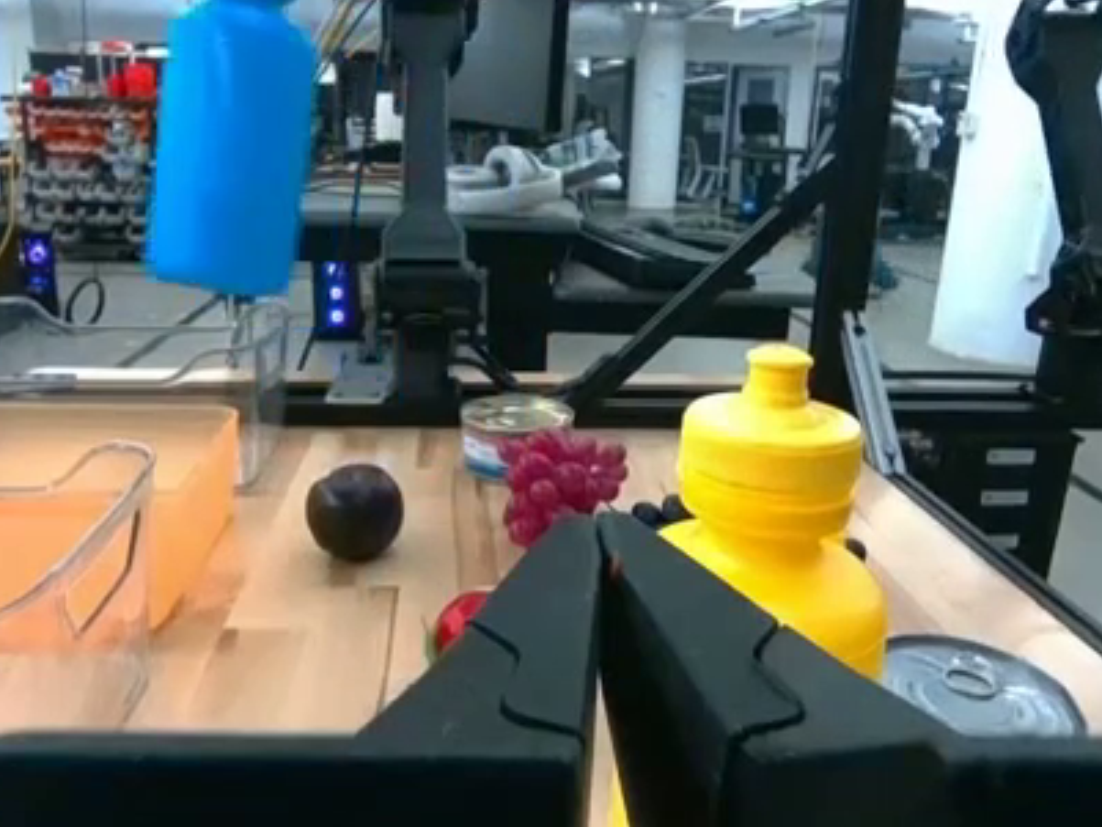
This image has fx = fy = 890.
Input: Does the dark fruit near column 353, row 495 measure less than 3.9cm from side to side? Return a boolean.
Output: False
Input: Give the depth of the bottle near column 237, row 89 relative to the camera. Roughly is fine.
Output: 42cm
